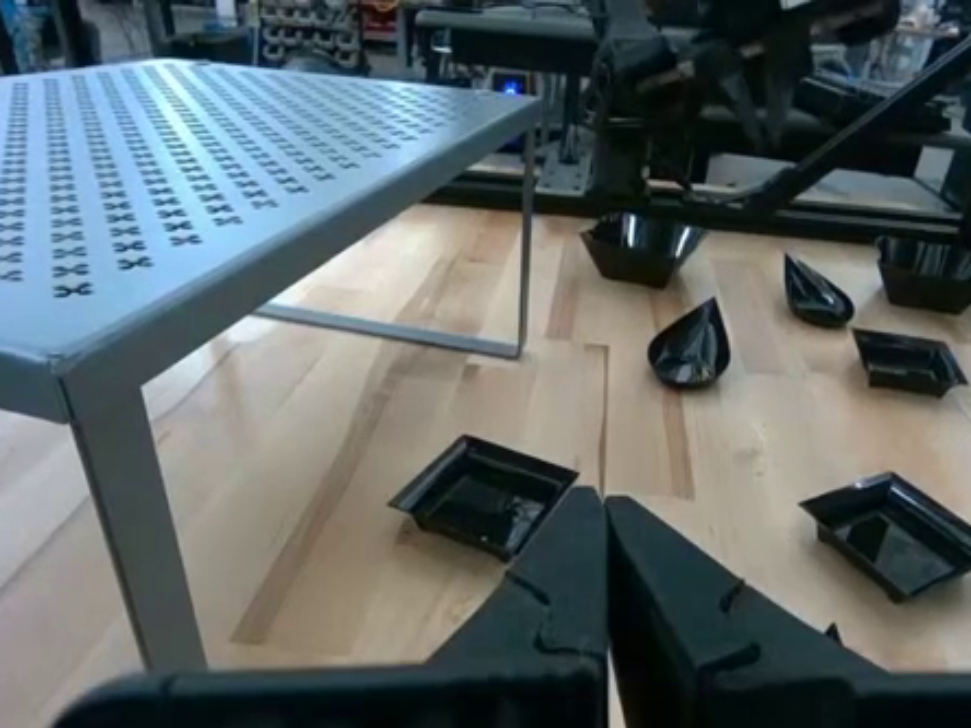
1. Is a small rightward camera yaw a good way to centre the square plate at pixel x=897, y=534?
yes
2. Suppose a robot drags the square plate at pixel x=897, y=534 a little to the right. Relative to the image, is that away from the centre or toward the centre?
away from the centre
